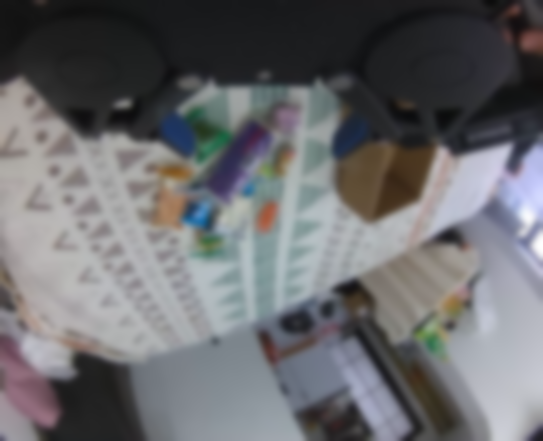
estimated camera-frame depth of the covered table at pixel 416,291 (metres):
0.887
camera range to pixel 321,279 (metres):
0.692
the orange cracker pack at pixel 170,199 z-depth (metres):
0.301
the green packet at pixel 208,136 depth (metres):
0.261
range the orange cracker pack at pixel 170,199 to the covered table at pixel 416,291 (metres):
1.004
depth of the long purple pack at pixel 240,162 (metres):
0.290
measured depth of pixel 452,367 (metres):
1.218
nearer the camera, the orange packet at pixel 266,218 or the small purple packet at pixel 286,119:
small purple packet
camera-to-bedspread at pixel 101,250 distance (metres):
0.321
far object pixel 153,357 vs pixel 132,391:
pixel 153,357
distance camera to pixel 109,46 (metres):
0.037
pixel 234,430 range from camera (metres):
1.086
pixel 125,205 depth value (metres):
0.300
